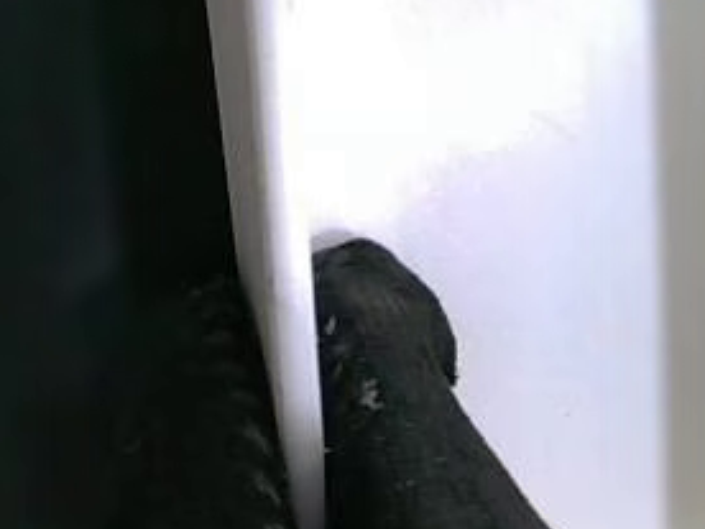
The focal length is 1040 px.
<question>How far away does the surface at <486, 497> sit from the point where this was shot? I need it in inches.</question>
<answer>It's roughly 2.6 inches from the lens.</answer>
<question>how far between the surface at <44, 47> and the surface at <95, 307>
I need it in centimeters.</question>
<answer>It comes to 2.8 centimeters.</answer>
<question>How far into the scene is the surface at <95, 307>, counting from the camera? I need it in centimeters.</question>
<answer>About 10.7 centimeters from the camera.</answer>
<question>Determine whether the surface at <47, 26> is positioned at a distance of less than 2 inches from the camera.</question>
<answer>no</answer>
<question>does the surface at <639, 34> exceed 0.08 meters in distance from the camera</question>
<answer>yes</answer>
